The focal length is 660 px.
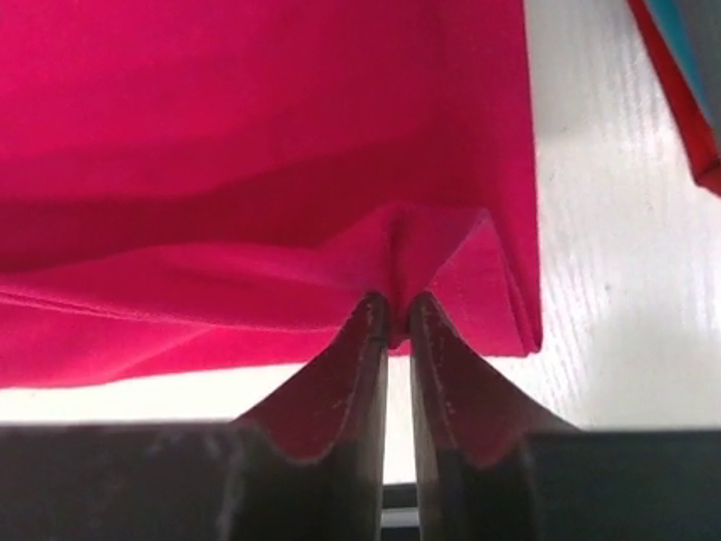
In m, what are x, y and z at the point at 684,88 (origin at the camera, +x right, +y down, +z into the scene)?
(0.082, -0.046, 0.156)

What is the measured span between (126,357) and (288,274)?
79 mm

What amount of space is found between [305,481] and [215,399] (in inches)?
8.75

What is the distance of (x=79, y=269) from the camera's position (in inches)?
8.85

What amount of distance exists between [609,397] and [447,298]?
0.074 m

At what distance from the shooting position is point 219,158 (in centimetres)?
19.8

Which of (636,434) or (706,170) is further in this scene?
(706,170)

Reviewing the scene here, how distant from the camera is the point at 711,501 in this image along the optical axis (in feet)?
0.101

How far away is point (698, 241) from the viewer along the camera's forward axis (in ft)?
0.602

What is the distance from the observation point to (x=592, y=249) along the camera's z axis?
0.193 m

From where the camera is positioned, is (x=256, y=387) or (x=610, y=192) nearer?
(x=610, y=192)

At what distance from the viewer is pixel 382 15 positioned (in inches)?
6.45

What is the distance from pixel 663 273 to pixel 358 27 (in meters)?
0.115

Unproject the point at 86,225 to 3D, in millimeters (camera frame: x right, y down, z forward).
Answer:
(-90, -15, 220)

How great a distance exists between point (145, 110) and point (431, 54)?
0.286 feet

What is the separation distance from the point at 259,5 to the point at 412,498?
202 mm

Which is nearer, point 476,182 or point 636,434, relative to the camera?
point 636,434

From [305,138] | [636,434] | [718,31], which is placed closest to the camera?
[636,434]

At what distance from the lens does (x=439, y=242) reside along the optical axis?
178 millimetres

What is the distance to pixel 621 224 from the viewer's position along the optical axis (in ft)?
0.612

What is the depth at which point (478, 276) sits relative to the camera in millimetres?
192

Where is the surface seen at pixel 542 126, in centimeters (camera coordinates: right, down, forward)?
(5.0, -4.0, 17.6)

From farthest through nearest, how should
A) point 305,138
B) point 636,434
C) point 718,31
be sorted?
point 305,138
point 718,31
point 636,434
